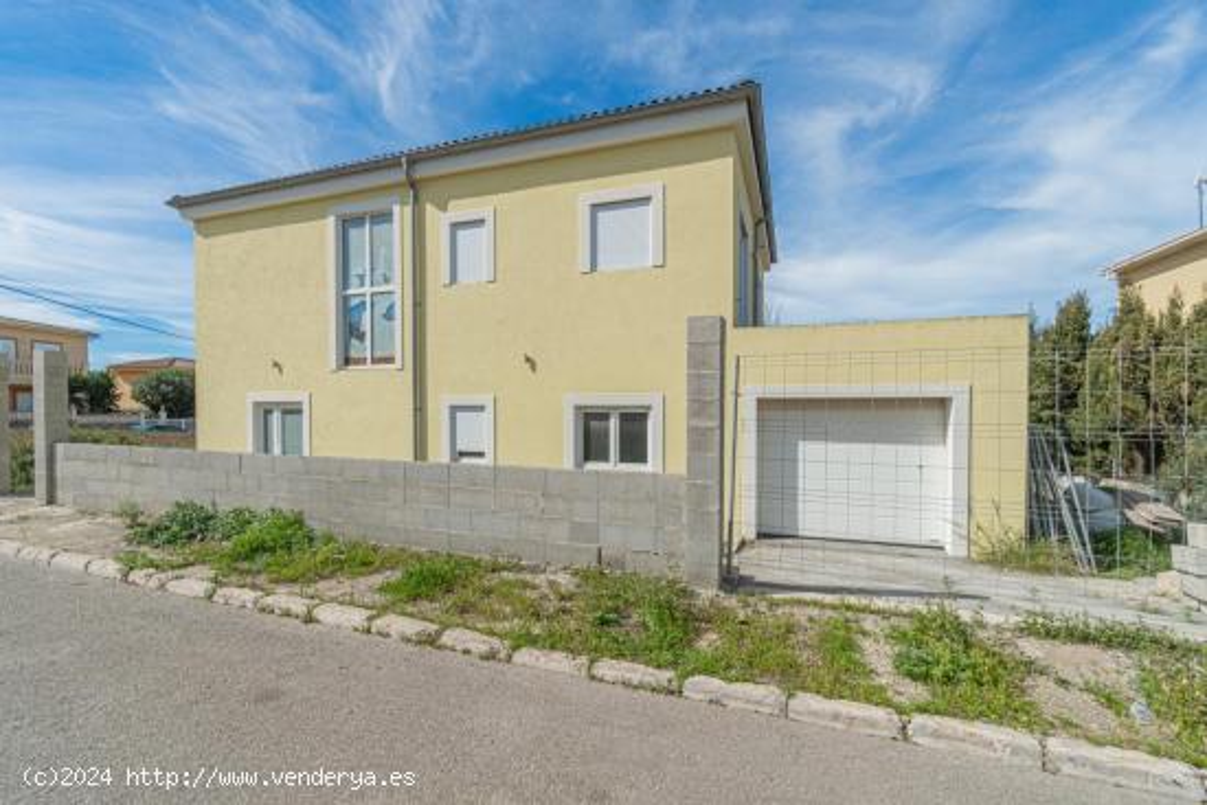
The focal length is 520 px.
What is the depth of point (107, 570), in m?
5.336
